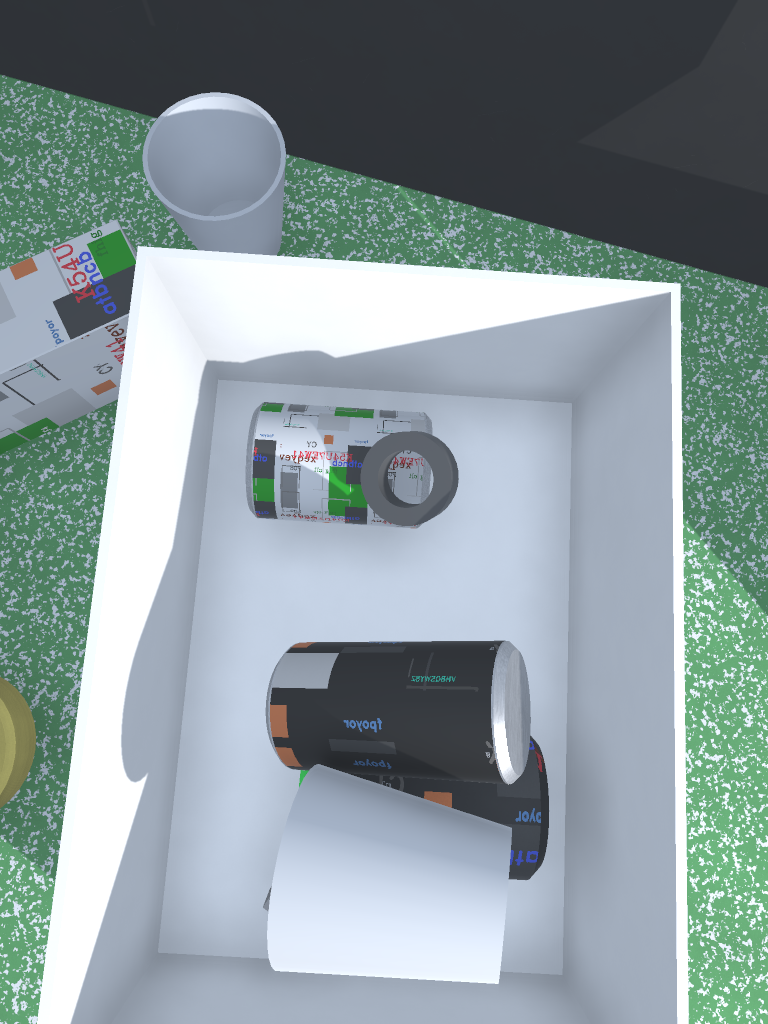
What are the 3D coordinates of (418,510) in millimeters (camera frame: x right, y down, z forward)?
(19, -1, 395)

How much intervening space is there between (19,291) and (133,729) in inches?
10.13

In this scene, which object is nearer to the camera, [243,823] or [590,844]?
[590,844]

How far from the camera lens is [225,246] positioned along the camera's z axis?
0.47 metres

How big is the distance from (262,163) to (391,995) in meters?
0.52

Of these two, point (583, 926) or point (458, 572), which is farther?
point (458, 572)

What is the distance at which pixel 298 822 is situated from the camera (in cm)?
30.2

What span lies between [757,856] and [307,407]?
407 mm

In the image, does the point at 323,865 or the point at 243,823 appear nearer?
the point at 323,865

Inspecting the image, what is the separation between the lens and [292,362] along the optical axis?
46.3 centimetres

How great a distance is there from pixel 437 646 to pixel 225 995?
0.773 ft

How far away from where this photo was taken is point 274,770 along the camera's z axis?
1.509 feet

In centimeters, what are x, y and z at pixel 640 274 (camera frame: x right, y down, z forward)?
(19.0, -17.6, 52.9)

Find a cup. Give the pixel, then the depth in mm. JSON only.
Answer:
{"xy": [387, 885], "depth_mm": 289}

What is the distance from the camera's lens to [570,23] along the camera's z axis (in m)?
0.64

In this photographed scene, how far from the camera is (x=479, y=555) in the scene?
48.7cm

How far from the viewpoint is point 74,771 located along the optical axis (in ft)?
0.98

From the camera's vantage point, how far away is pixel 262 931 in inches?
17.47
